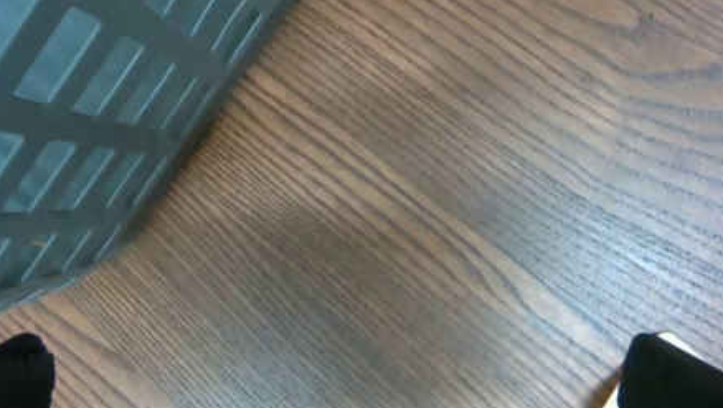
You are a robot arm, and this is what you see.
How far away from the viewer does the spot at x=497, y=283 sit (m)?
That's 0.249 m.
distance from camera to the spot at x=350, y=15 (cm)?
Its depth is about 26.4 cm.
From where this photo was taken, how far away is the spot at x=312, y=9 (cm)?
Approximately 26.6 cm.
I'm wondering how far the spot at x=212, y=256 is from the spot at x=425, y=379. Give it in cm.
Around 11.8 cm.
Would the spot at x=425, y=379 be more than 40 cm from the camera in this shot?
no
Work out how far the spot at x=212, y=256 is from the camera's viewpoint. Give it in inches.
About 10.5 in from the camera.
